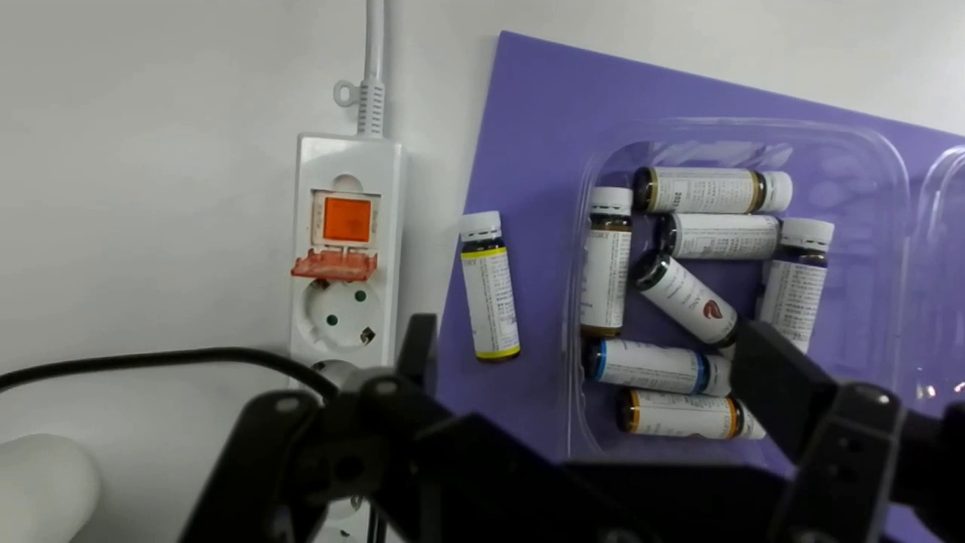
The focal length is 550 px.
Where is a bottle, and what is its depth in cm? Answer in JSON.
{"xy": [672, 189], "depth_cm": 28.1}
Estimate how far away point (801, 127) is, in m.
0.305
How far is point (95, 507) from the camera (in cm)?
30.6
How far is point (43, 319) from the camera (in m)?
0.296
